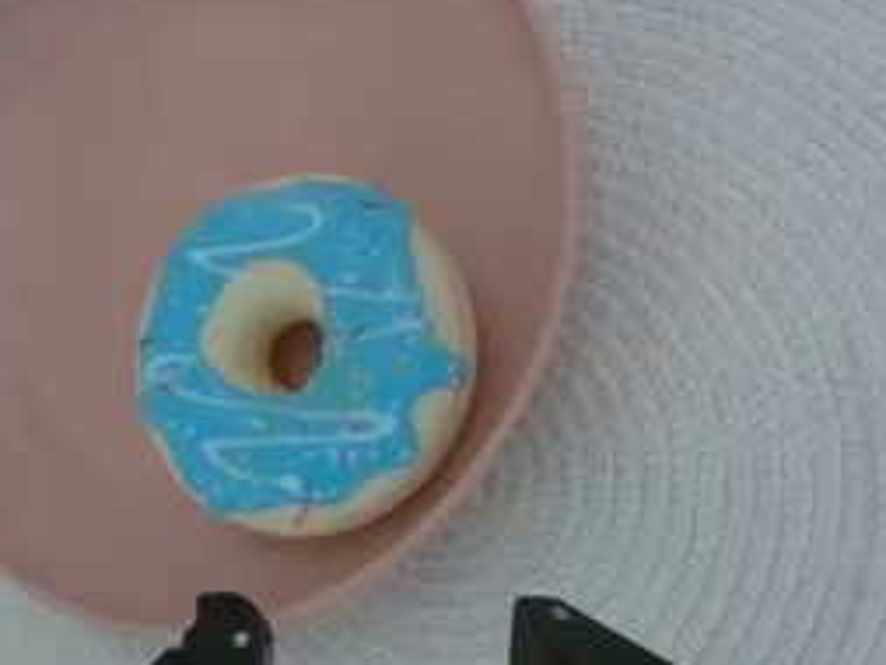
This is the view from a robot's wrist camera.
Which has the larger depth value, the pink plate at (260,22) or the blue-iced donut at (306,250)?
pink plate
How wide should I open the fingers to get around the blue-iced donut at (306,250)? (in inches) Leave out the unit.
3.1
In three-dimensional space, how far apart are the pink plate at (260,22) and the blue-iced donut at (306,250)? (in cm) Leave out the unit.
8.1
